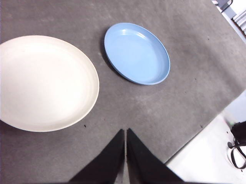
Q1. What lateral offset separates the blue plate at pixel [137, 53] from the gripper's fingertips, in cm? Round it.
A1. 3 cm right

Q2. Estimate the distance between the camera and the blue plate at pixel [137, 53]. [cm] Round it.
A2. around 50 cm

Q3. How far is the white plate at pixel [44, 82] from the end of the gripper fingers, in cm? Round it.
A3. around 28 cm

